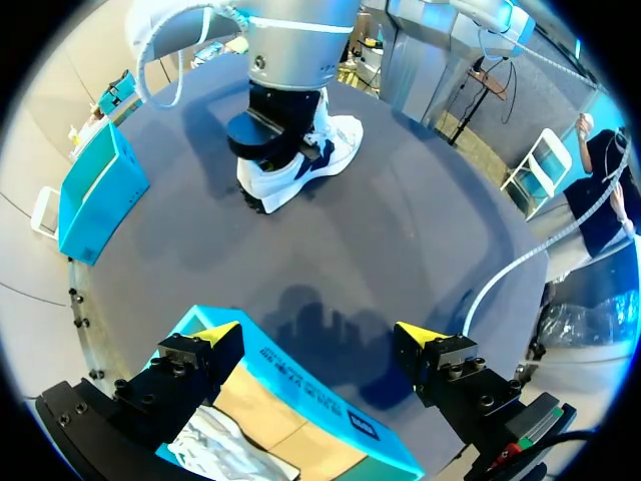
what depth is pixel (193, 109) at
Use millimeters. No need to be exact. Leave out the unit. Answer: 503
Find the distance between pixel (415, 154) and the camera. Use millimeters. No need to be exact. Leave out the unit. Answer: 442
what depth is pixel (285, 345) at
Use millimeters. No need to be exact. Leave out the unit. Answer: 312
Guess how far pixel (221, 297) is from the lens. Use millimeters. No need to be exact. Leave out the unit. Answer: 333
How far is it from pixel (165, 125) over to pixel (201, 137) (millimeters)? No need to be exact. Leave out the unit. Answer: 228
